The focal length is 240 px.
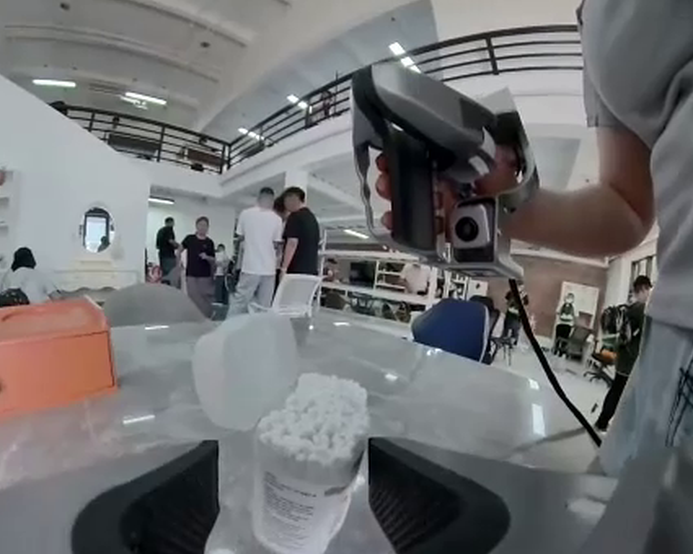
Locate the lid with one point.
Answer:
(243, 369)

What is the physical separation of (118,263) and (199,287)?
3.622ft

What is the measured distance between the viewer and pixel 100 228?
6.720ft

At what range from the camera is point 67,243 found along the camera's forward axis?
1.709 m

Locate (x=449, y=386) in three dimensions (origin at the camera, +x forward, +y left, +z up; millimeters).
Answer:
(339, -157, -155)

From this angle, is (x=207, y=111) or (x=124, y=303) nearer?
(x=124, y=303)

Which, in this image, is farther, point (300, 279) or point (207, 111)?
point (207, 111)

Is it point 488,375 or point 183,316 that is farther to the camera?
point 183,316

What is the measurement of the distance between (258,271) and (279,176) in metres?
2.134

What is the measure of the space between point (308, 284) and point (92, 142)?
3.157m

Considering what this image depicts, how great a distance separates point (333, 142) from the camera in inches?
118.52

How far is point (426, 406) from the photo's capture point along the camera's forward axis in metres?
0.276

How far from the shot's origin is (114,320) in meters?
0.495

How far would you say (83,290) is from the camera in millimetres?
1780

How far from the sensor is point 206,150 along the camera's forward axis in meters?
4.608

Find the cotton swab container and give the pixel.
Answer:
(308, 474)

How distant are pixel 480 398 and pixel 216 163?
6064 mm

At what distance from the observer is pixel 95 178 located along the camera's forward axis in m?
1.953

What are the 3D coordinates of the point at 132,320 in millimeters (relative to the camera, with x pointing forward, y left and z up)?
(535, 609, -105)
